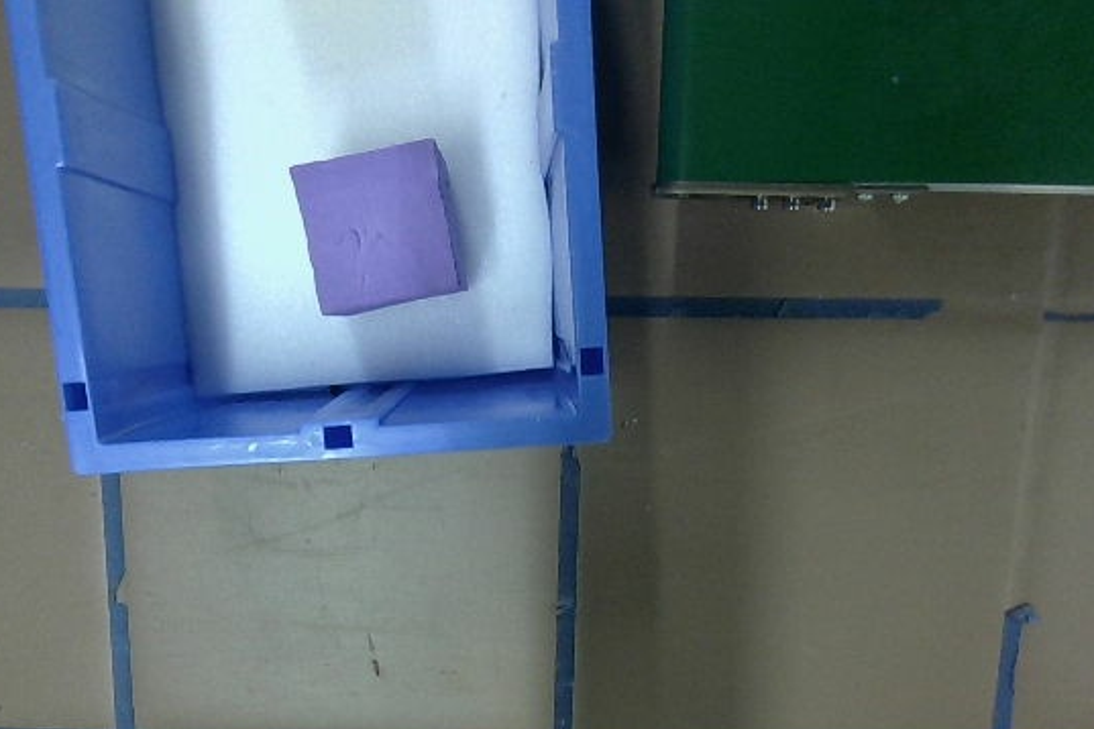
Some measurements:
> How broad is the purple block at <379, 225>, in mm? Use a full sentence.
For the purple block at <379, 225>, the width is 64mm.
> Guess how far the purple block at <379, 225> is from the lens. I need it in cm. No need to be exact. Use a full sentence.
In this image, the depth of the purple block at <379, 225> is roughly 40cm.
